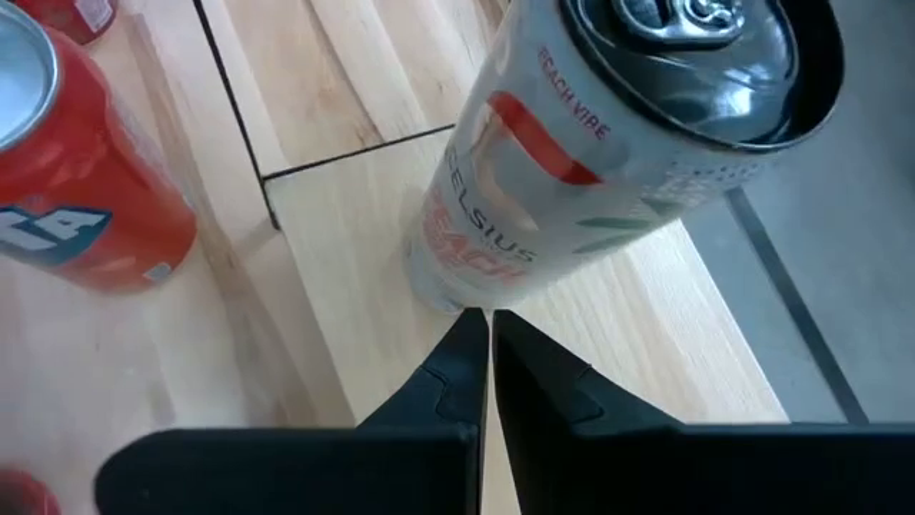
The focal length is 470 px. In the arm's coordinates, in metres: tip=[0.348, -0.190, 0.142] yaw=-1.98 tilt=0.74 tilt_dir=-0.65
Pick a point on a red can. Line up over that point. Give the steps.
Red can: at (96, 215)
Spot straight below the gripper: (418, 384)
Gap right in the image ~ -0.119 m
Gap up in the image ~ 0.043 m
Image right, in the arm's axes = (cos(yaw), sin(yaw)) = (cos(-1.98), sin(-1.98)) = (-0.398, -0.917)
Image up, in the arm's axes = (-sin(yaw), cos(yaw)) = (0.917, -0.398)
Move = gap right * image right + gap up * image up = -0.119 * (-0.398, -0.917) + 0.043 * (0.917, -0.398) = (0.087, 0.092) m
Goal = tip + move = (0.348, -0.190) + (0.087, 0.092) = (0.435, -0.098) m
Distance to move = sqrt(0.087**2 + 0.092**2) = 0.127 m
Lined up before moving (within 0.02 m)? 0.127 >= 0.02, so no
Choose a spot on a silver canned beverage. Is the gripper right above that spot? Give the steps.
Silver canned beverage: at (644, 99)
Spot straight below the gripper: (418, 384)
Gap right in the image ~ 0.015 m
Gap up in the image ~ 0.035 m
Image right, in the arm's axes = (cos(yaw), sin(yaw)) = (cos(-1.98), sin(-1.98)) = (-0.398, -0.917)
Image up, in the arm's axes = (-sin(yaw), cos(yaw)) = (0.917, -0.398)
Move = gap right * image right + gap up * image up = 0.015 * (-0.398, -0.917) + 0.035 * (0.917, -0.398) = (0.026, -0.028) m
Goal = tip + move = (0.348, -0.190) + (0.026, -0.028) = (0.374, -0.218) m
Distance to move = sqrt(0.026**2 + (-0.028)**2) = 0.038 m
Lined up (within 0.02 m)? 0.038 >= 0.02, so no
